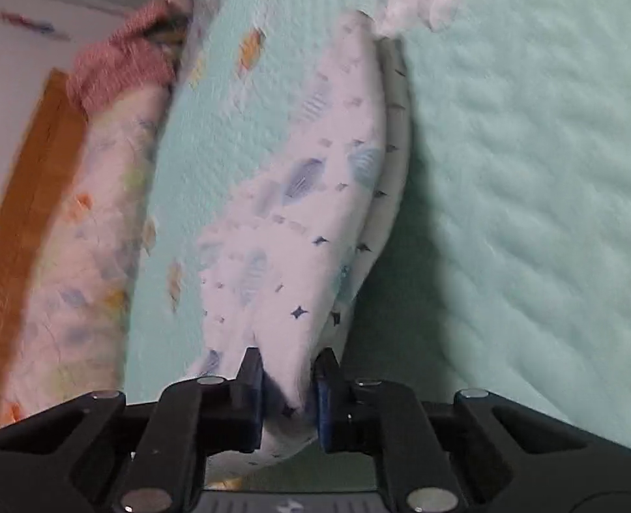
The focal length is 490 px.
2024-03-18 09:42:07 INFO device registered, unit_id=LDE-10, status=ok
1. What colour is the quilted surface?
The quilted surface is pale mint green.
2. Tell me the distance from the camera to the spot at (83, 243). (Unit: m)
1.10 metres
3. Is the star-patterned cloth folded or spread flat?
Folded
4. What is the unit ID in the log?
The unit ID in the log is LDE-10.
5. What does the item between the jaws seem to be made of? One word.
Fabric
